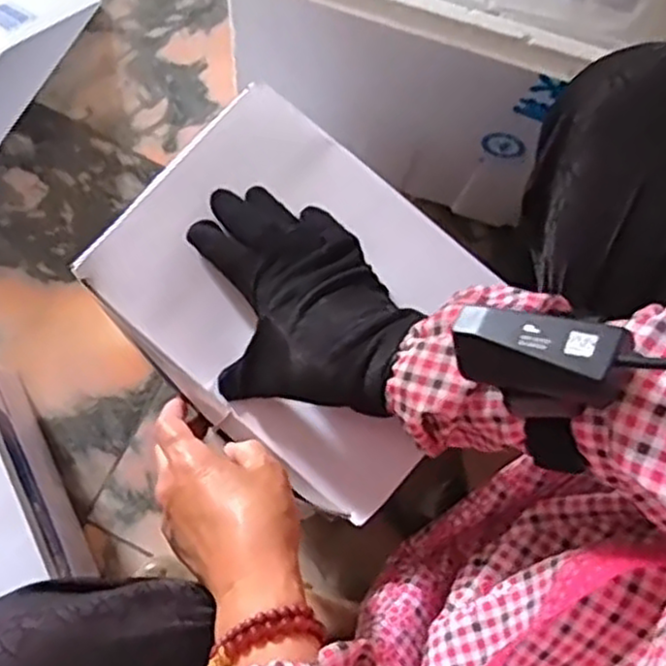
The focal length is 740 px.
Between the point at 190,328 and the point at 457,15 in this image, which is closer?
the point at 190,328

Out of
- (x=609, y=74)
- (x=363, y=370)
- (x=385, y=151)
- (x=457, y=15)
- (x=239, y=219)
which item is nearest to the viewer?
(x=363, y=370)

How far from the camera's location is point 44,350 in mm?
819

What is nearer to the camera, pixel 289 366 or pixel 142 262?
pixel 289 366

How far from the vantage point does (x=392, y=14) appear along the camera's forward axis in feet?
1.990

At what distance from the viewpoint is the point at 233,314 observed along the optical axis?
503mm

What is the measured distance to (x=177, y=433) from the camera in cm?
44.4

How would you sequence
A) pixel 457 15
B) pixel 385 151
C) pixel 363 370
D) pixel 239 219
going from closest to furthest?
pixel 363 370 < pixel 239 219 < pixel 457 15 < pixel 385 151

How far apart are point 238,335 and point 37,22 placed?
0.558 m

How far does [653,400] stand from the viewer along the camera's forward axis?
0.318 m

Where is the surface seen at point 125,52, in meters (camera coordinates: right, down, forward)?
(-0.253, -0.337, 0.901)

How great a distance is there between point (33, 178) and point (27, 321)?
171mm

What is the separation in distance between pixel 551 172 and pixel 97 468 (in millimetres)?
557

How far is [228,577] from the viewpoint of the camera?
1.254ft

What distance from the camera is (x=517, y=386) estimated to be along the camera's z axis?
338mm

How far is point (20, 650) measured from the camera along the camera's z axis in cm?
33.7

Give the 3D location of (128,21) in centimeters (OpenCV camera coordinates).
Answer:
(-25.2, -37.7, 91.1)

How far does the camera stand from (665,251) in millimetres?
448

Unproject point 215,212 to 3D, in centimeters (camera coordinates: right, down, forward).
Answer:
(-8.1, -8.1, 50.6)

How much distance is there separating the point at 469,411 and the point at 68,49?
29.20 inches

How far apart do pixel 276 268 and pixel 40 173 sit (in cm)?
52.7

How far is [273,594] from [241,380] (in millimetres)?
147

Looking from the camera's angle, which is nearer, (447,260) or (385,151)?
(447,260)
